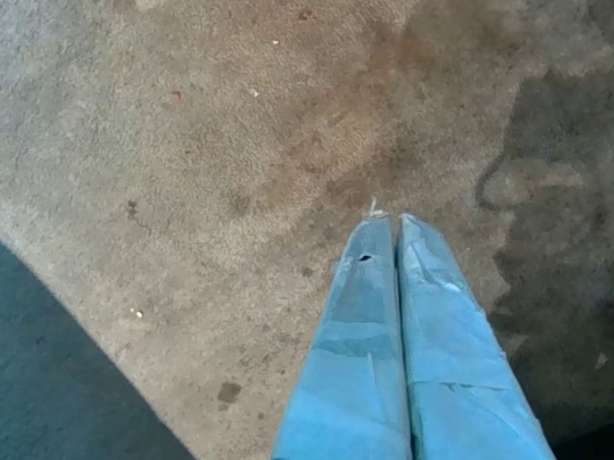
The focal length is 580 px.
<question>So how far away from us is the surface at column 128, row 84 in this picture?</question>
<answer>About 19.0in.</answer>
<question>Find the distance between the surface at column 402, row 111 and the camera.</question>
<answer>Depth: 18.4in.</answer>
<question>distance from camera to the surface at column 171, row 235?</question>
<answer>19.7in, roughly.</answer>
<question>How far does the surface at column 566, row 275 lie from the point of view of this shot?</question>
<answer>18.9in, roughly.</answer>
